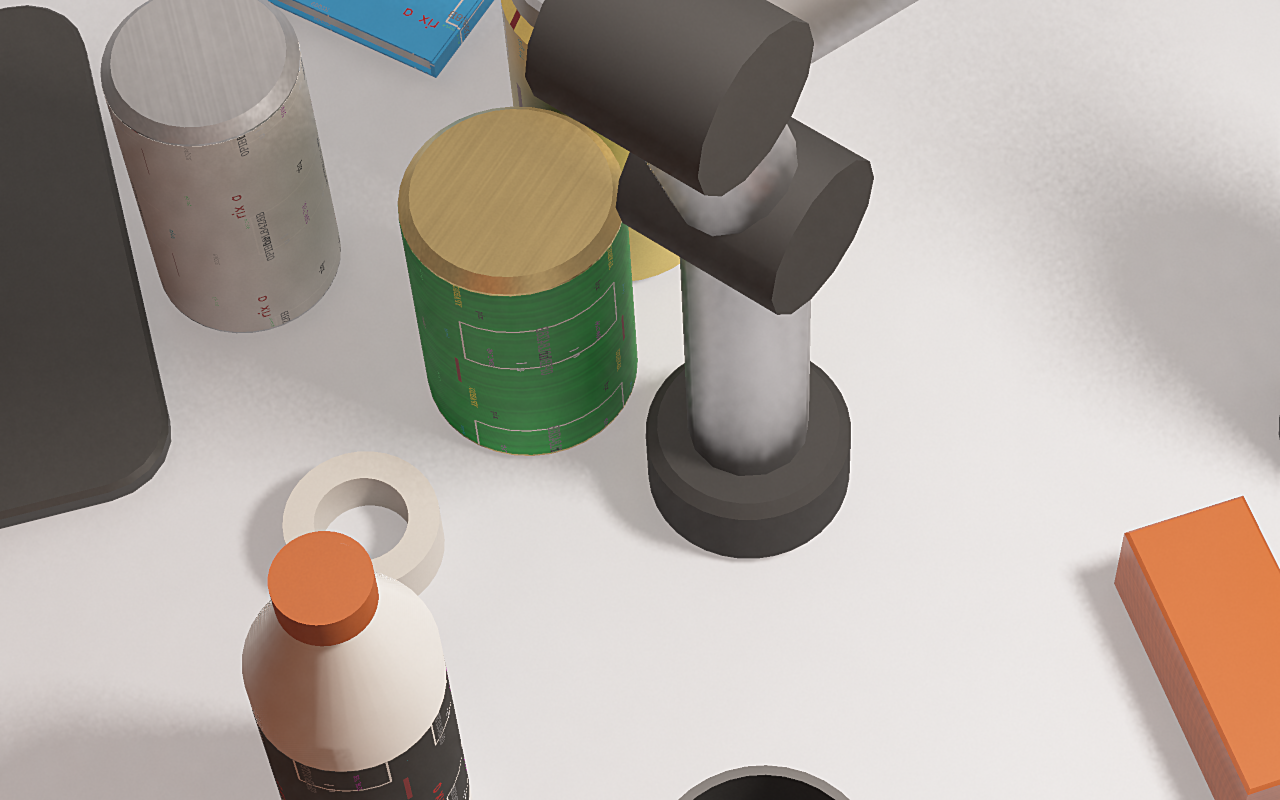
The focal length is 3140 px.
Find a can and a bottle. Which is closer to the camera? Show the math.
Can: pixel (520, 279), depth ≈ 99.7 cm
Bottle: pixel (350, 681), depth ≈ 89.8 cm
Depths: 89.8 < 99.7
Closer: bottle
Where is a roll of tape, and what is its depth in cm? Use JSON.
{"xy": [374, 488], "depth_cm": 107.1}
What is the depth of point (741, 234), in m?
0.911
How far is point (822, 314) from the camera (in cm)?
111.5
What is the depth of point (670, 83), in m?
0.810
